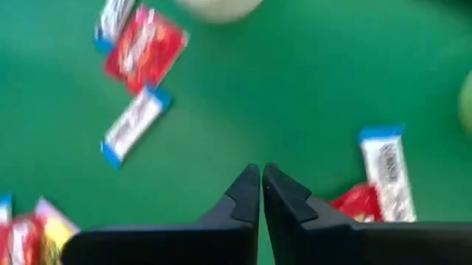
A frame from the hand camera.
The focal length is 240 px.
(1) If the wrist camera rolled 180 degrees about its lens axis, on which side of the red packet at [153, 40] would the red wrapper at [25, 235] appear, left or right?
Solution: right
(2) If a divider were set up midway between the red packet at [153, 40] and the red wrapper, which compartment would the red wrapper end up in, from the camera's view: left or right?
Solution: left
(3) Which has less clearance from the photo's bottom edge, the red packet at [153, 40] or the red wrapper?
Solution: the red wrapper
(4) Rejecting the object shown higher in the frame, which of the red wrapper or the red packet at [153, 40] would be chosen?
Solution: the red wrapper
